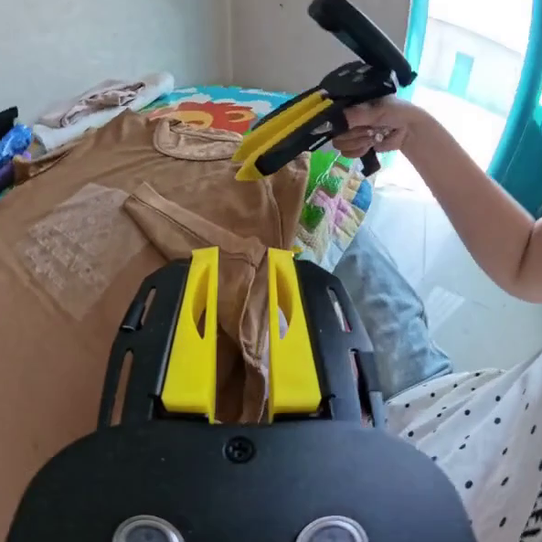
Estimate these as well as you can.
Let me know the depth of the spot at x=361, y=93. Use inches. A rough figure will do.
7 in or so.
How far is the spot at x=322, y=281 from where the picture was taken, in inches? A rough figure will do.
4 in.
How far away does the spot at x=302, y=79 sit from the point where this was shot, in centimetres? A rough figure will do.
137 cm from the camera.
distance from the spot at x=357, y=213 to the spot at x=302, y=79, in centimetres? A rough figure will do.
My estimate is 145 cm.
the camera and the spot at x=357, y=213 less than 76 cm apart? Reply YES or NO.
YES.
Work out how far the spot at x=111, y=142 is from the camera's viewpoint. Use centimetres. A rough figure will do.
That's 47 cm.
